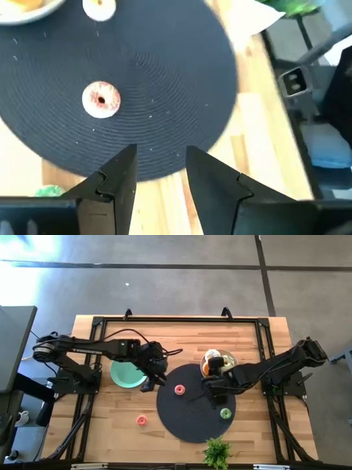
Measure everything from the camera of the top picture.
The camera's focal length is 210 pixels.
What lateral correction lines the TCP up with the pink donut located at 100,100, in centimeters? left 7.4
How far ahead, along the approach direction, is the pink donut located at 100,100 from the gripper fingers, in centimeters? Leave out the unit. 18.5
